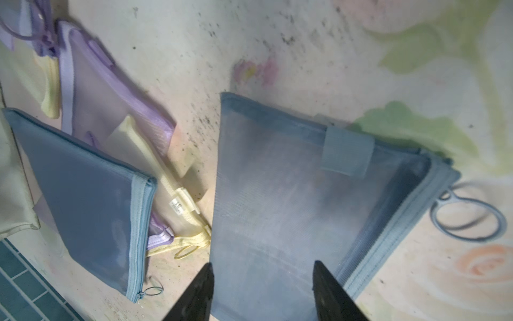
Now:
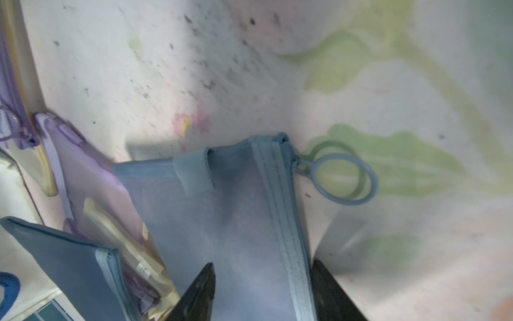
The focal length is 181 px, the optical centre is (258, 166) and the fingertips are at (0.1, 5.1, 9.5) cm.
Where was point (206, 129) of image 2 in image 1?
[270, 82]
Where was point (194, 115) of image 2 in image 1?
[261, 65]
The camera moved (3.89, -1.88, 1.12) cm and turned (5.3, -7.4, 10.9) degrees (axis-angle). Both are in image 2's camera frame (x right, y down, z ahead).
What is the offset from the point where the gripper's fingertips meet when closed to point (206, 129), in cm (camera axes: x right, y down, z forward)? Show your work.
Match in image 1: (270, 82)
Lens distortion: small
Without the rotation = (270, 82) rotated by (-5.3, 7.4, -10.9) degrees = (279, 98)
Parallax in x = 279 − 206 = 73 px
Pixels from centre = 279 − 258 = 21 px
Depth = (focal length × move right − pixels from centre × move ahead) / parallax = (181 × 3.89 − 21 × 1.12) / 73 = (704.09 − 23.52) / 73 = 680.57 / 73 = 9.3 cm
Right of the camera = (x − centre x) × depth / focal length = (206 − 258) × 9.3 / 181 = -2.7 cm
Down from the camera = (y − centre y) × depth / focal length = (129 − 166) × 9.3 / 181 = -1.9 cm
From the fingertips = (right, down, depth) − fingertips = (-2.7, -1.9, 9.3) − (0.1, 5.1, 9.5) = (-2.8, -7.0, -0.2) cm
Would closing now pinch that exact spot? no
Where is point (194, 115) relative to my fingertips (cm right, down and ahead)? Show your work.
Match in image 1: (261, 65)
Lens distortion: small
Without the rotation = (261, 65) rotated by (-5.3, 7.4, -10.9) degrees = (267, 85)
Parallax in x = 267 − 194 = 73 px
Pixels from centre = 267 − 258 = 9 px
Depth = (focal length × move right − pixels from centre × move ahead) / parallax = (181 × 3.89 − 9 × 1.12) / 73 = (704.09 − 10.08) / 73 = 694.01 / 73 = 9.5 cm
Right of the camera ≈ -3.4 cm
Down from the camera ≈ -2.5 cm
From the fingertips = (right, down, depth) − fingertips = (-3.4, -2.5, 9.5) − (0.1, 5.1, 9.5) = (-3.5, -7.6, 0.0) cm
Would closing now pinch that exact spot? no
